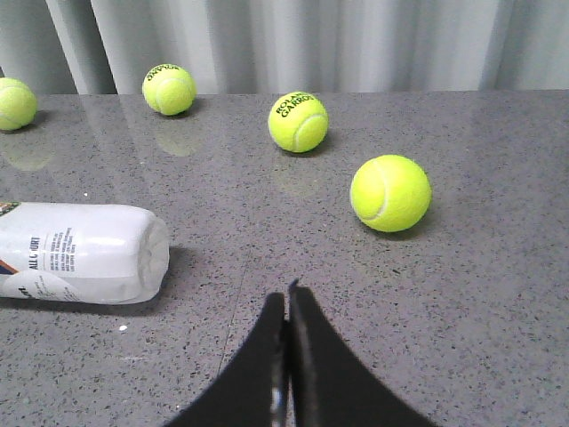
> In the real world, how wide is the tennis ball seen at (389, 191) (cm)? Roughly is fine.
7 cm
